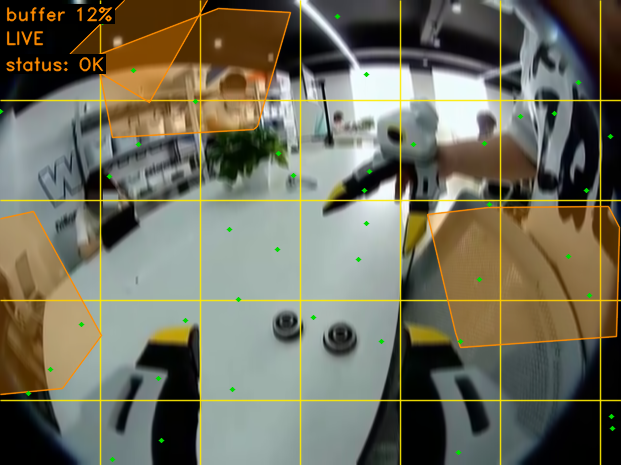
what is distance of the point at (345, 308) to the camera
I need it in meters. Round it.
approximately 0.30 m

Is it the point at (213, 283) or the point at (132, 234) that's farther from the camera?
the point at (132, 234)

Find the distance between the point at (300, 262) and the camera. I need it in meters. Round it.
approximately 0.42 m

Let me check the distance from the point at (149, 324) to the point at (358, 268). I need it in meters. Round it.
approximately 0.43 m

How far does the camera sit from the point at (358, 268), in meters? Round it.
approximately 0.38 m

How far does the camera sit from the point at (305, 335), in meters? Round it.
approximately 0.27 m

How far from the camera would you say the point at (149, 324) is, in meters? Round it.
approximately 0.28 m

